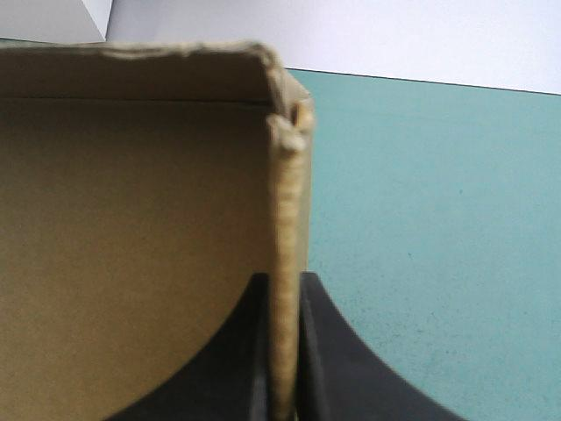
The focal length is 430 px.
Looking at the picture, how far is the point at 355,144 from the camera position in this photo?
473 millimetres

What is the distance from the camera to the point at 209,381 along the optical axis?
6.9cm

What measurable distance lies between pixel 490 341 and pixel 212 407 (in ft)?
1.25

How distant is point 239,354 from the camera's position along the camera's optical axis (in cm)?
7.9

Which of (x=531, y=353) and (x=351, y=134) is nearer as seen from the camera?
(x=531, y=353)

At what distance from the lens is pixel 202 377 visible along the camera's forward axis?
0.07 meters

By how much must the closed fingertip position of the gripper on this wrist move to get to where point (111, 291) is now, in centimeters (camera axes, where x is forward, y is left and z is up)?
(5.3, 6.9, -0.9)

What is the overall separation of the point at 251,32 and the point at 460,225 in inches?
13.47

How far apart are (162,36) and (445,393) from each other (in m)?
0.50

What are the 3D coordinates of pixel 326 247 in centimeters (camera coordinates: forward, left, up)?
(42.2, -4.6, -5.6)

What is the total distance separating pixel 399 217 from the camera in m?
0.43

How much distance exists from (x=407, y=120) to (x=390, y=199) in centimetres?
10.0

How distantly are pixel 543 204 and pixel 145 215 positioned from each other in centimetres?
40.3

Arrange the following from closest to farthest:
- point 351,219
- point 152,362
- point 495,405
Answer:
point 152,362
point 495,405
point 351,219

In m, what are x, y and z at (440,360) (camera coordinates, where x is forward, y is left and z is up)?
(0.372, -0.137, -0.145)

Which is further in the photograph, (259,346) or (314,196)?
(314,196)

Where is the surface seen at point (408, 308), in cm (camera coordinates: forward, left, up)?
(39.2, -11.6, -10.6)

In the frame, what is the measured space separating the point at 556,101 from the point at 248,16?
0.38m

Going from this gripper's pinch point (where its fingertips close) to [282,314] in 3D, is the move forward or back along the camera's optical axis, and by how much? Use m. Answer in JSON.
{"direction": "back", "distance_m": 0.035}

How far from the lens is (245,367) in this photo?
74 millimetres

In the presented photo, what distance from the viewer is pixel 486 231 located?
16.55 inches

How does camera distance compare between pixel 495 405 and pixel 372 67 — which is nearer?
pixel 495 405

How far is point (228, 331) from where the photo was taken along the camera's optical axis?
87 millimetres

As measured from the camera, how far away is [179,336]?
169mm

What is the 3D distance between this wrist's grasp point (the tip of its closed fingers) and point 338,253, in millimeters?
303

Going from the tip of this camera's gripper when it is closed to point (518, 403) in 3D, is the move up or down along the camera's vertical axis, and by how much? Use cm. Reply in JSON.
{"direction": "down", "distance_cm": 14.1}

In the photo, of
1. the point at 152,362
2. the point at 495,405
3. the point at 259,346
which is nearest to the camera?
the point at 259,346
